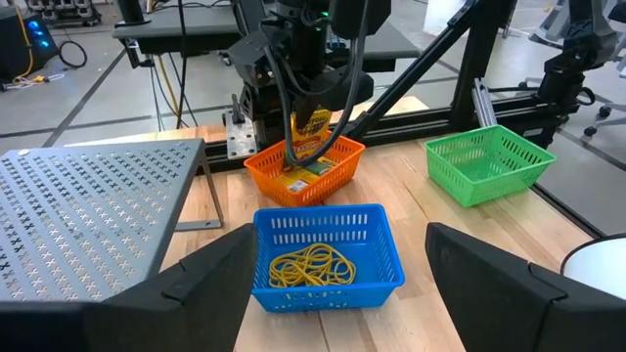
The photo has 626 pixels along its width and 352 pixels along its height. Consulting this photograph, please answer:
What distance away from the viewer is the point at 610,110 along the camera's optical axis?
7.454 feet

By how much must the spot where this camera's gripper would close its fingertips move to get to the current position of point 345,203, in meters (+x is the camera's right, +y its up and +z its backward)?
(0.034, -0.018, -0.356)

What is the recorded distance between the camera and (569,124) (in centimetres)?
225.9

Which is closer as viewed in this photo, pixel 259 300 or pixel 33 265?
pixel 33 265

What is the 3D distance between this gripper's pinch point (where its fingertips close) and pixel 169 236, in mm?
192

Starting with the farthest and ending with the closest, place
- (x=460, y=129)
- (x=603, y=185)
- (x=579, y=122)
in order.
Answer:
(x=579, y=122) > (x=603, y=185) > (x=460, y=129)

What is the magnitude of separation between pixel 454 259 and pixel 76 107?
3.50m

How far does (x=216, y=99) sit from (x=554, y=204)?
8.533 feet

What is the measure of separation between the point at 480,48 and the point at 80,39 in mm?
5671

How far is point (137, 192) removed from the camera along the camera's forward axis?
0.29m

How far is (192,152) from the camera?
13.23 inches

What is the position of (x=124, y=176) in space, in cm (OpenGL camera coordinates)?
(-18.5, 0.2, -30.5)

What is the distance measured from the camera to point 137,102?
2815mm

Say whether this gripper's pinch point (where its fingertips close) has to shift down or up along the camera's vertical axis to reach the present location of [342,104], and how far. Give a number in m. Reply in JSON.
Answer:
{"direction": "up", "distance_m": 0.096}

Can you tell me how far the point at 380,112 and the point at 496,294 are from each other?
19.79 inches

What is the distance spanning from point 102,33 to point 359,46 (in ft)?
19.07

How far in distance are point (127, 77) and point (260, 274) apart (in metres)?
3.71

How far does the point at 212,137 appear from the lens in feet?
2.04

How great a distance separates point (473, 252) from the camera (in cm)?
8.2

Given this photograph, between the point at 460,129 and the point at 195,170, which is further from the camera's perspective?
the point at 460,129

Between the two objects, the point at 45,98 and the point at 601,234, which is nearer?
the point at 601,234

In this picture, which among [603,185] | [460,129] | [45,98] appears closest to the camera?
[460,129]

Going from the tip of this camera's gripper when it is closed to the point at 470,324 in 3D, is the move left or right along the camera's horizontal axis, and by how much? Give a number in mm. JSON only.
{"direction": "right", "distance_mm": 31}

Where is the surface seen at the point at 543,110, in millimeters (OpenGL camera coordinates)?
(467, 142, -643)

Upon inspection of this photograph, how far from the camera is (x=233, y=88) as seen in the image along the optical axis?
2.82 metres

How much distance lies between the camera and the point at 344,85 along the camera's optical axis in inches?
12.41

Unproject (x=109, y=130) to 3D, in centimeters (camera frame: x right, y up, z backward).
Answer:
(-158.3, 37.1, -240.3)
